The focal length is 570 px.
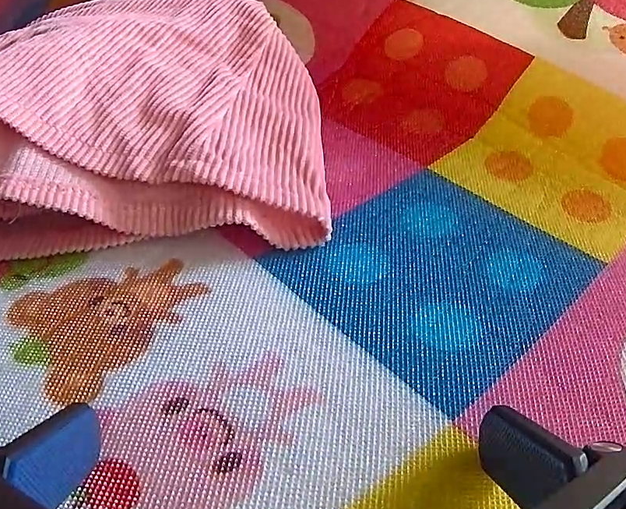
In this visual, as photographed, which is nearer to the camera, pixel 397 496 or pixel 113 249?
pixel 397 496

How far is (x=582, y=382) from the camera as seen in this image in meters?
0.17

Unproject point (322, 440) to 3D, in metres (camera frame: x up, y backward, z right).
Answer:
(-0.051, -0.155, 0.003)

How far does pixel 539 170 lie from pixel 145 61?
0.20 meters

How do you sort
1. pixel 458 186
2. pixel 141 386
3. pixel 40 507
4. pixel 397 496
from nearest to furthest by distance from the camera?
pixel 40 507 → pixel 397 496 → pixel 141 386 → pixel 458 186

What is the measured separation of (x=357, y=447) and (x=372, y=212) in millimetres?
115

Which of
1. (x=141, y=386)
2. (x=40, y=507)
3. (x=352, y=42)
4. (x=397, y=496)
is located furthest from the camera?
(x=352, y=42)

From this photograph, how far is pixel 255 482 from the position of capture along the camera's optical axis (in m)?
0.14

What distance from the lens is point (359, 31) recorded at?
1.108ft

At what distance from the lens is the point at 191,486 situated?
0.462 ft

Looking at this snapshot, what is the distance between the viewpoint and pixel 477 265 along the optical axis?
0.702 ft

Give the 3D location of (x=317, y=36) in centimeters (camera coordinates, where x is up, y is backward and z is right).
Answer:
(13.8, -35.0, 0.4)

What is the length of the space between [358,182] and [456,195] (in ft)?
0.15

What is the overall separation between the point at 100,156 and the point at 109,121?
0.063ft

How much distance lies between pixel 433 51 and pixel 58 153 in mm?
210

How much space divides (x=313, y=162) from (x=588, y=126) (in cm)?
14.1

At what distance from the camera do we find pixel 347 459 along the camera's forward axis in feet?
0.49

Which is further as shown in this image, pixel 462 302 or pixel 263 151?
pixel 263 151

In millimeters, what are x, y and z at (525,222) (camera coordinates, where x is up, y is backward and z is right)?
(14, -234, 90)

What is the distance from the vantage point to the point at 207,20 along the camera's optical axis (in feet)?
0.97

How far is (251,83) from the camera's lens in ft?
0.92

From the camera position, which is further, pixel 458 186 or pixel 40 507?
pixel 458 186

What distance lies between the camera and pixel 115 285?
0.20 metres
